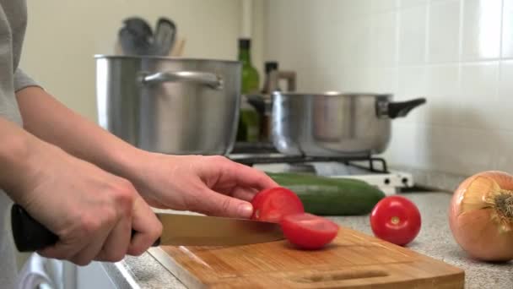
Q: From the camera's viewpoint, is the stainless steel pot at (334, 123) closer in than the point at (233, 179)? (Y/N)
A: N
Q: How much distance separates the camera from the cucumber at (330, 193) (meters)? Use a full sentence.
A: The cucumber at (330, 193) is at a depth of 1.511 meters.
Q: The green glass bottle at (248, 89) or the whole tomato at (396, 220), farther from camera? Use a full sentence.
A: For the green glass bottle at (248, 89) versus the whole tomato at (396, 220), the deeper object is the green glass bottle.
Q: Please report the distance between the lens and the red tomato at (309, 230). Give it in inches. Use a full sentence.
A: The camera sees the red tomato at (309, 230) at a depth of 49.4 inches.
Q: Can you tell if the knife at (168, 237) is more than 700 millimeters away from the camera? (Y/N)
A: Y
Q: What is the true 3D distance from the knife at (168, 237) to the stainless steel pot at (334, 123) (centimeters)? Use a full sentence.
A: The distance of the knife at (168, 237) from the stainless steel pot at (334, 123) is about 59.0 centimeters.
